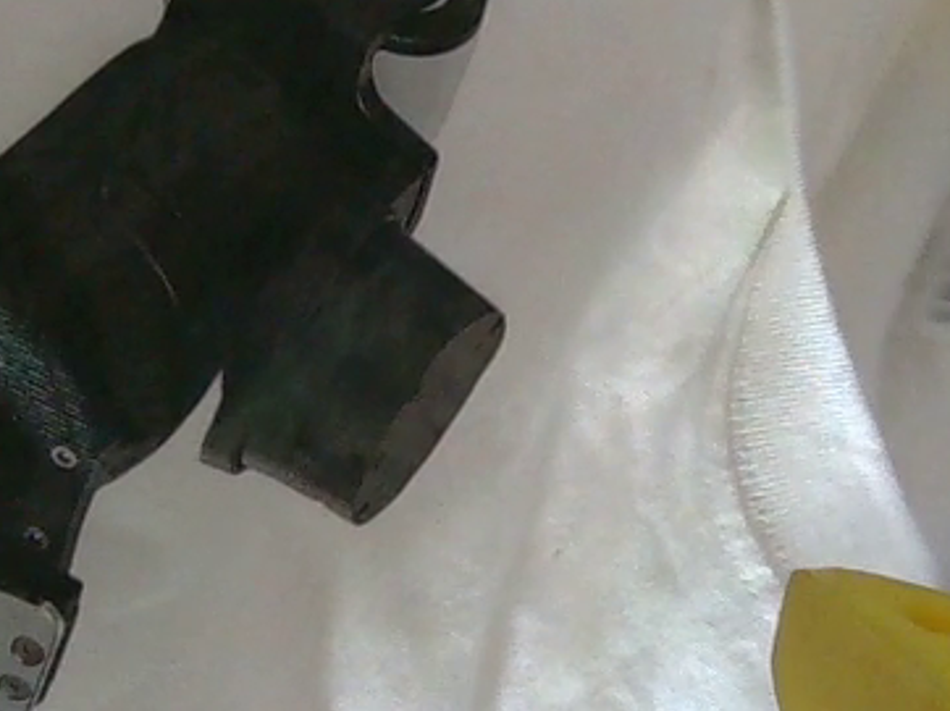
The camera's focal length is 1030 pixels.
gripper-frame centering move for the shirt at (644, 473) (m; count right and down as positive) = (0.053, 0.055)
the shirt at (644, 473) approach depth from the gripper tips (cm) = 8.9
